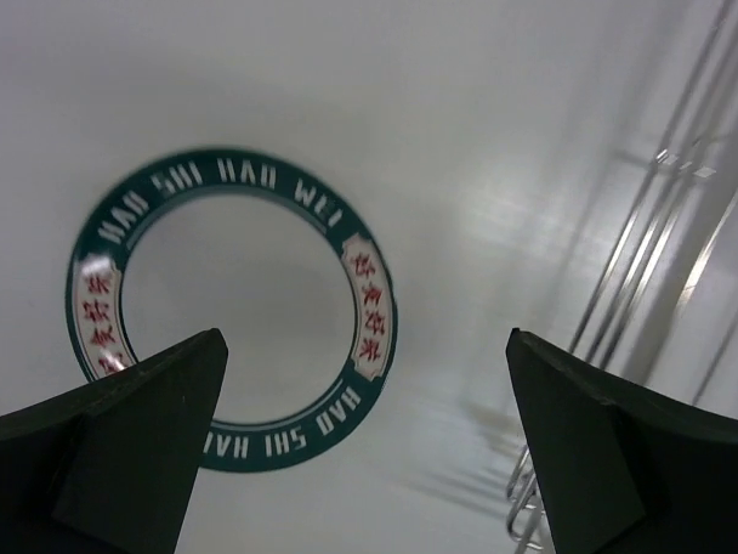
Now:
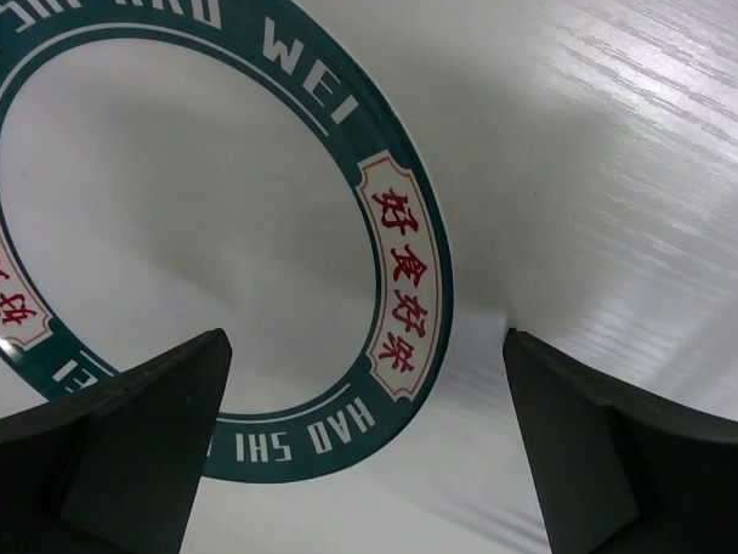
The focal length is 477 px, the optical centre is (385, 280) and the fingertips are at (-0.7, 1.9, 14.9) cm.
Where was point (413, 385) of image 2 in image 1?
[381, 367]
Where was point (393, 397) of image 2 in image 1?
[370, 379]
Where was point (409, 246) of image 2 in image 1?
[371, 282]
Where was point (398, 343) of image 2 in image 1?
[370, 343]
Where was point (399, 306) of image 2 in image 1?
[368, 320]
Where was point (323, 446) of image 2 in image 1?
[327, 428]
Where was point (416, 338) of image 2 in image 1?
[380, 336]
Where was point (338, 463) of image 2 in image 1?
[338, 437]
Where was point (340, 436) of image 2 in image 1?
[338, 418]
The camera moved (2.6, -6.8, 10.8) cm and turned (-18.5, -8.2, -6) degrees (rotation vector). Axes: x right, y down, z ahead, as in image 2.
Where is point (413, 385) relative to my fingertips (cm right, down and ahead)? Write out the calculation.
Match in image 1: (381, 367)
Lens distortion: small
Without the rotation = (381, 367) rotated by (18.5, 8.2, 6) degrees = (449, 214)
Shift in y = 214 − 385 = -171 px
Pixels from centre = 214 − 280 = -66 px
Depth = (focal length × move down − pixels from centre × move ahead) ÷ shift = (477 × (-6.8) − (-66) × 10.8) ÷ (-171) = (-3243.6 − (-712.8)) ÷ (-171) = -2530.8 ÷ (-171) = 14.8 cm
Right of the camera = (x − centre x) × depth ÷ focal length = (413 − 385) × 14.8 ÷ 477 = 0.9 cm
Down from the camera = (y − centre y) × depth ÷ focal length = (385 − 280) × 14.8 ÷ 477 = 3.3 cm
From the fingertips = (right, down, depth) − fingertips = (0.9, 3.3, 14.8) − (-0.7, 1.9, 14.9) = (1.6, 1.4, -0.1) cm
Is that point where the fingertips would close? yes
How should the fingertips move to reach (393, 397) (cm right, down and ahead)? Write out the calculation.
Match in image 1: (370, 379)
Lens distortion: small
Without the rotation = (370, 379) rotated by (18.5, 8.2, 6) degrees = (437, 225)
Shift in y = 225 − 397 = -172 px
Pixels from centre = 225 − 280 = -55 px
Depth = (focal length × move down − pixels from centre × move ahead) ÷ shift = (477 × (-6.8) − (-55) × 10.8) ÷ (-172) = (-3243.6 − (-594)) ÷ (-172) = -2649.6 ÷ (-172) = 15.4 cm
Right of the camera = (x − centre x) × depth ÷ focal length = (393 − 385) × 15.4 ÷ 477 = 0.3 cm
Down from the camera = (y − centre y) × depth ÷ focal length = (397 − 280) × 15.4 ÷ 477 = 3.8 cm
From the fingertips = (right, down, depth) − fingertips = (0.3, 3.8, 15.4) − (-0.7, 1.9, 14.9) = (1.0, 1.9, 0.5) cm
Is that point where the fingertips would close? maybe
